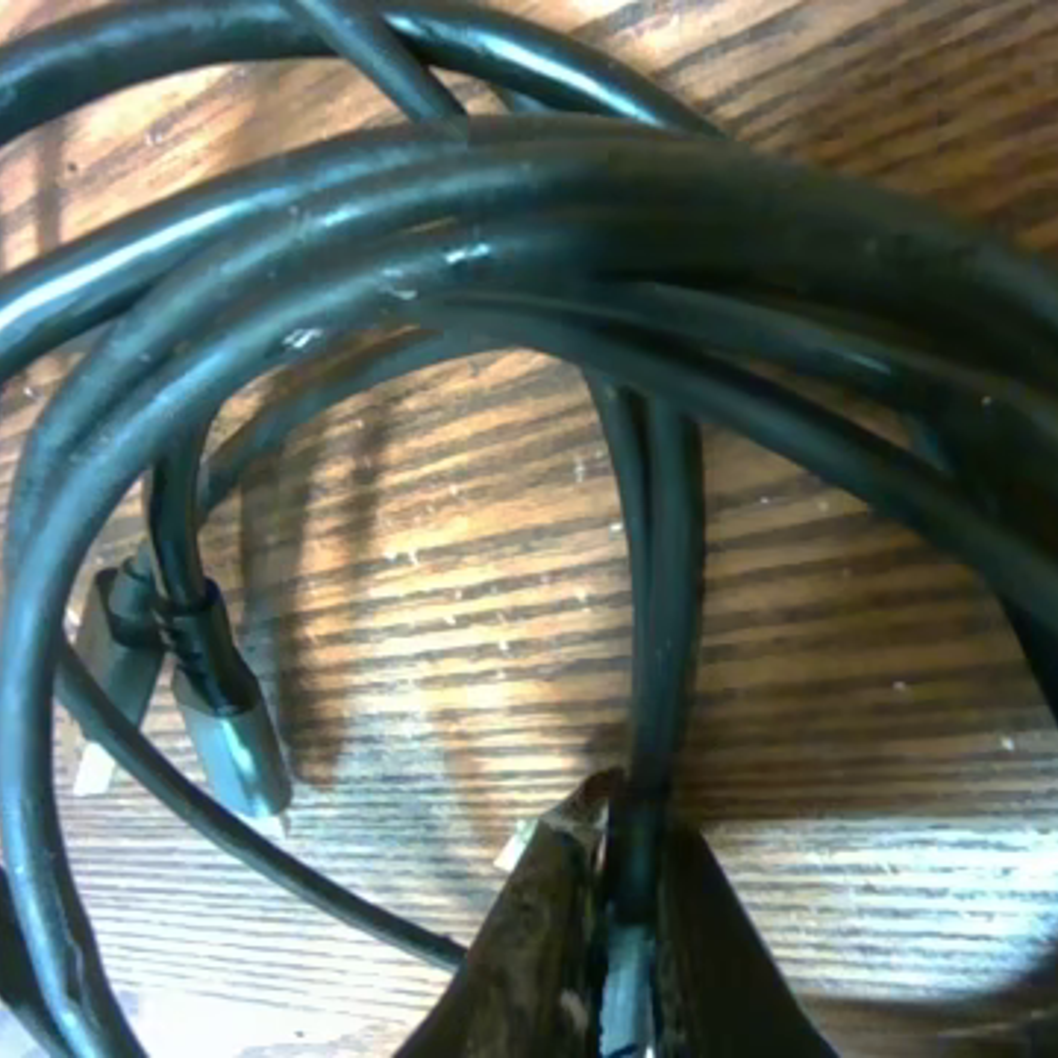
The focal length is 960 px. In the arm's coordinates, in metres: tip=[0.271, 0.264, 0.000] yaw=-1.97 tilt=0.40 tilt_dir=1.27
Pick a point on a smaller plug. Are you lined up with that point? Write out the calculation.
Smaller plug: at (116, 642)
Spot straight below the gripper: (677, 816)
Gap right in the image ≈ -0.075 m
Gap up in the image ≈ 0.005 m
Image right, in the arm's axes = (cos(yaw), sin(yaw)) = (cos(-1.97), sin(-1.97)) = (-0.389, -0.921)
Image up, in the arm's axes = (-sin(yaw), cos(yaw)) = (0.921, -0.389)
Move = gap right × image right + gap up × image up = -0.075 × (-0.389, -0.921) + 0.005 × (0.921, -0.389) = (0.034, 0.067) m
New position = tip + move = (0.271, 0.264) + (0.034, 0.067) = (0.305, 0.331) m
Distance to move = √(0.034² + 0.067²) = 0.075 m
Lined up (within 0.02 m)? 0.075 ≥ 0.02, so no
